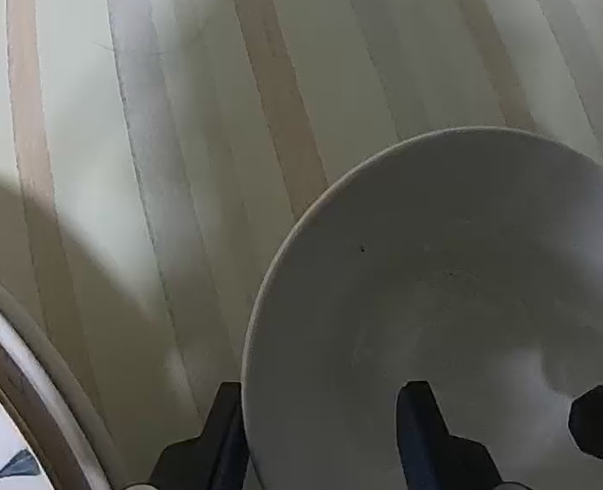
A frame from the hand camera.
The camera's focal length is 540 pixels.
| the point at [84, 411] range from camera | 0.12 metres |
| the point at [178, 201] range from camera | 0.16 metres |
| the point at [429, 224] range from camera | 0.14 metres |
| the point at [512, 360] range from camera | 0.15 metres |
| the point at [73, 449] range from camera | 0.11 metres |
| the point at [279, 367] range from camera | 0.11 metres |
